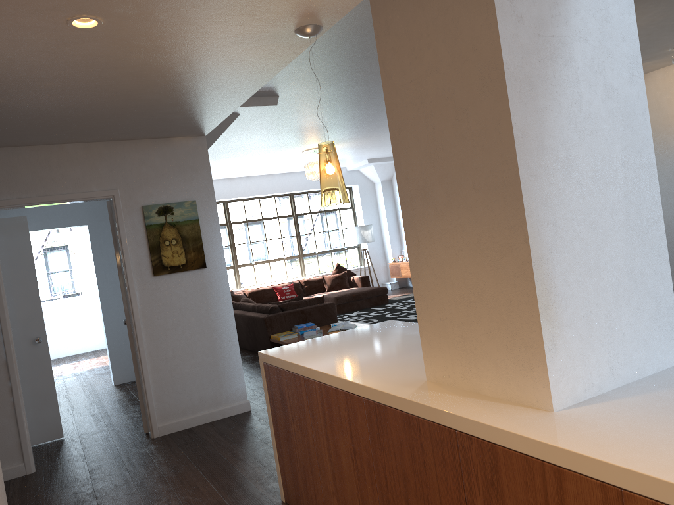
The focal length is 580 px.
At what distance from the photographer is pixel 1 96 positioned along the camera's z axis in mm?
3275

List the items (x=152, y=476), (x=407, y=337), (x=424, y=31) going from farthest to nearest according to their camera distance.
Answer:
(x=152, y=476), (x=407, y=337), (x=424, y=31)

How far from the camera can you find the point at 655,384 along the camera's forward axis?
1.74 m

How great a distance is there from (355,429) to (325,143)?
1.40m

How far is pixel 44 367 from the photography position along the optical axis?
524 centimetres

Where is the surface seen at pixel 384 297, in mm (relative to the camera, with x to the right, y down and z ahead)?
(899, 861, 11150)

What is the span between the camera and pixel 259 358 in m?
3.29

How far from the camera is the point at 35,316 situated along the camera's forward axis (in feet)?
17.2

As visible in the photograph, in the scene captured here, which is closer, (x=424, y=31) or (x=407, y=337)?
(x=424, y=31)

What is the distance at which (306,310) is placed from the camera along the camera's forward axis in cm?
775

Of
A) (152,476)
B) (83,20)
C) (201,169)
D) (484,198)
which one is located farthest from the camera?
(201,169)

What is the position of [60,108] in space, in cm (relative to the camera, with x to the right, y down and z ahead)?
(-175, -91, 369)

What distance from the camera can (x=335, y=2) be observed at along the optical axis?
2.68 m

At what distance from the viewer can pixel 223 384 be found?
5.18m

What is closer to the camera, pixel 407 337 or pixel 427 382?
pixel 427 382

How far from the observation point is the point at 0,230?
5137 mm

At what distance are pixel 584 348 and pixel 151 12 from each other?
2145mm

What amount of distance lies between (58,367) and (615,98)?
977 cm

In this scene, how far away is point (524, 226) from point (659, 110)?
7.56 m

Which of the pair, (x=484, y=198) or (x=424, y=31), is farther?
(x=424, y=31)

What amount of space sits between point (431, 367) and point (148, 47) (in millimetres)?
2053

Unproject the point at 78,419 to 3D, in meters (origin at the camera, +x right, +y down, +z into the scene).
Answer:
(-2.62, 1.69, 5.92)

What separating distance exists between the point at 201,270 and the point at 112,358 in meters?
3.01
